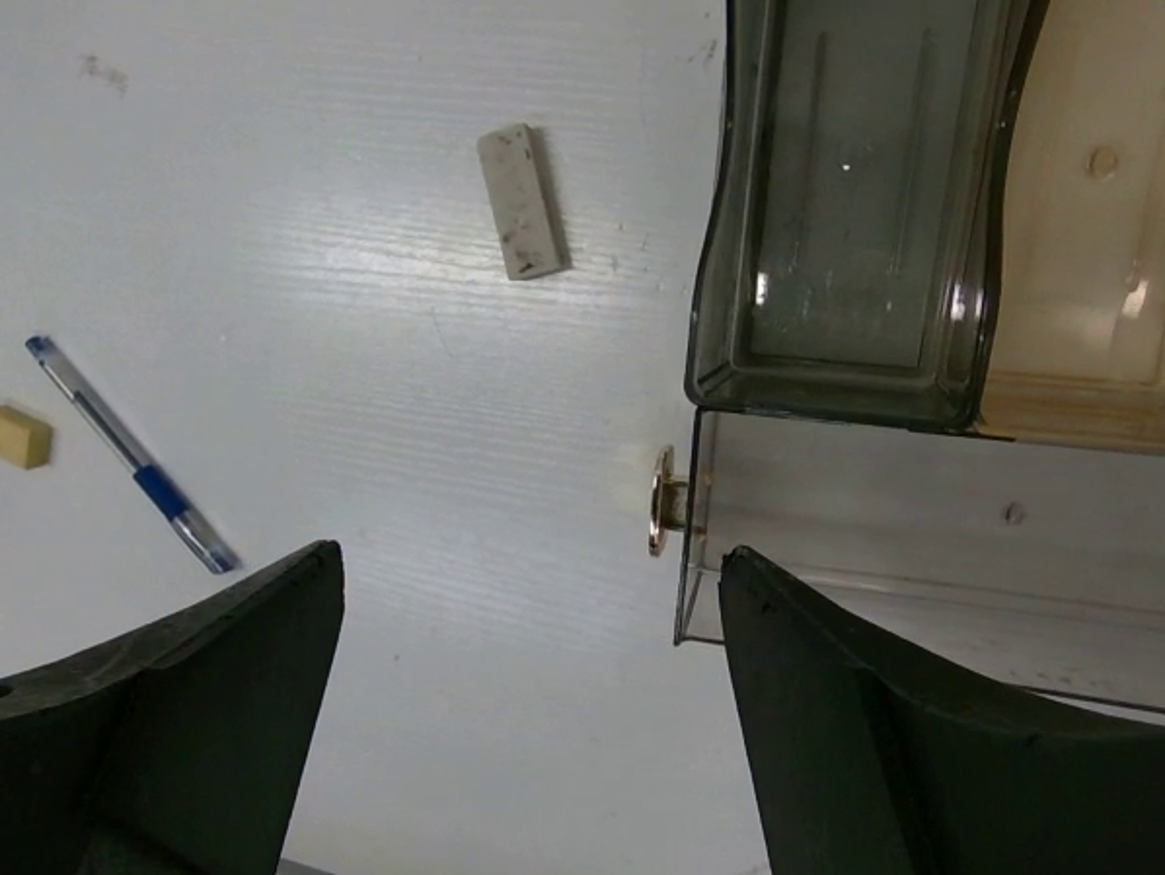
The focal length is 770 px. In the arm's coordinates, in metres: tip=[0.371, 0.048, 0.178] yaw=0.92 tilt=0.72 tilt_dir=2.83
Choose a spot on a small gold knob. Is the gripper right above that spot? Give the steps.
Small gold knob: pixel (663, 503)
Where the gripper would land: (660, 433)
Gap right in the picture ≈ 0.008 m
Gap up in the picture ≈ -0.018 m
Picture right, in the arm's axes = (cos(yaw), sin(yaw)) = (cos(0.92), sin(0.92)) = (0.606, 0.796)
Picture up, in the arm's axes = (-sin(yaw), cos(yaw)) = (-0.796, 0.606)
Move = gap right × picture right + gap up × picture up = 0.008 × (0.606, 0.796) + (-0.018) × (-0.796, 0.606) = (0.019, -0.005) m
Goal = tip + move = (0.371, 0.048) + (0.019, -0.005) = (0.390, 0.043) m
Length of the move = √(0.019² + (-0.005)²) = 0.01965 m
Lined up (within 0.02 m)? 0.01965 < 0.02, so yes
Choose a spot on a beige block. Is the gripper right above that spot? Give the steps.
Beige block: pixel (523, 201)
Where the gripper would land: (660, 433)
Gap right in the picture ≈ -0.052 m
Gap up in the picture ≈ 0.088 m
Picture right, in the arm's axes = (cos(yaw), sin(yaw)) = (cos(0.92), sin(0.92)) = (0.606, 0.796)
Picture up, in the arm's axes = (-sin(yaw), cos(yaw)) = (-0.796, 0.606)
Move = gap right × picture right + gap up × picture up = -0.052 × (0.606, 0.796) + 0.088 × (-0.796, 0.606) = (-0.102, 0.012) m
Goal = tip + move = (0.371, 0.048) + (-0.102, 0.012) = (0.269, 0.060) m
Length of the move = √((-0.102)² + 0.012²) = 0.103 m
Lined up (within 0.02 m)? 0.103 ≥ 0.02, so no
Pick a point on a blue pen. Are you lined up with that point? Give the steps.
Blue pen: pixel (164, 495)
Where the gripper would land: (660, 433)
Gap right in the picture ≈ -0.237 m
Gap up in the picture ≈ -0.040 m
Picture right, in the arm's axes = (cos(yaw), sin(yaw)) = (cos(0.92), sin(0.92)) = (0.606, 0.796)
Picture up, in the arm's axes = (-sin(yaw), cos(yaw)) = (-0.796, 0.606)
Move = gap right × picture right + gap up × picture up = -0.237 × (0.606, 0.796) + (-0.040) × (-0.796, 0.606) = (-0.112, -0.213) m
Goal = tip + move = (0.371, 0.048) + (-0.112, -0.213) = (0.259, -0.165) m
Length of the move = √((-0.112)² + (-0.213)²) = 0.241 m
Lined up (within 0.02 m)? 0.241 ≥ 0.02, so no
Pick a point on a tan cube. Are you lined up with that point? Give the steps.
Tan cube: pixel (10, 437)
Where the gripper would land: (660, 433)
Gap right in the picture ≈ -0.323 m
Gap up in the picture ≈ -0.015 m
Picture right, in the arm's axes = (cos(yaw), sin(yaw)) = (cos(0.92), sin(0.92)) = (0.606, 0.796)
Picture up, in the arm's axes = (-sin(yaw), cos(yaw)) = (-0.796, 0.606)
Move = gap right × picture right + gap up × picture up = -0.323 × (0.606, 0.796) + (-0.015) × (-0.796, 0.606) = (-0.184, -0.266) m
Goal = tip + move = (0.371, 0.048) + (-0.184, -0.266) = (0.187, -0.218) m
Length of the move = √((-0.184)² + (-0.266)²) = 0.323 m
Lined up (within 0.02 m)? 0.323 ≥ 0.02, so no
